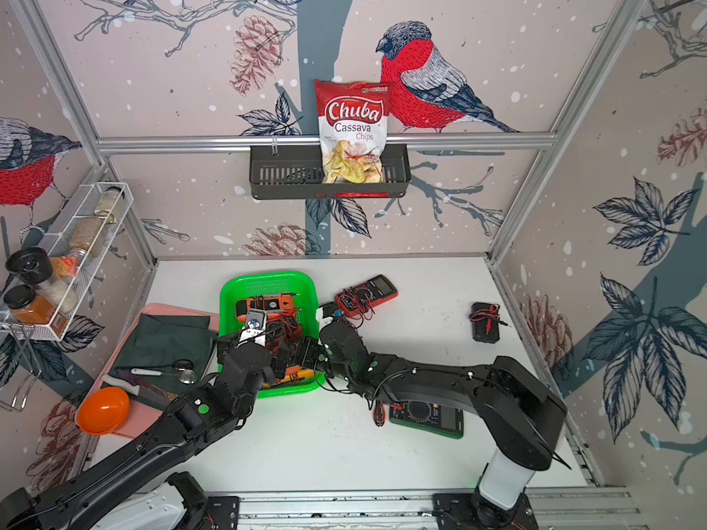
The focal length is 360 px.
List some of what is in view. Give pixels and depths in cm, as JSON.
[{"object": "dark green cloth", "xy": [153, 338], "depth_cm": 101.8}]
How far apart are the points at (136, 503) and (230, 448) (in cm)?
30.2
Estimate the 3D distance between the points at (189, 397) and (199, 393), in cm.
2.9
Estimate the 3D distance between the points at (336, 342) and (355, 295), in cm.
43.0
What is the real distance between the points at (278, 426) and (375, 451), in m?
0.236
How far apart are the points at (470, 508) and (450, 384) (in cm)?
39.0
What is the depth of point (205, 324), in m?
1.052
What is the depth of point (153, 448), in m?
0.482
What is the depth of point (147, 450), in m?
0.482
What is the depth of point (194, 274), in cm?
118.5
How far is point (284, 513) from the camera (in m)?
0.762
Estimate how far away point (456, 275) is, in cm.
118.7
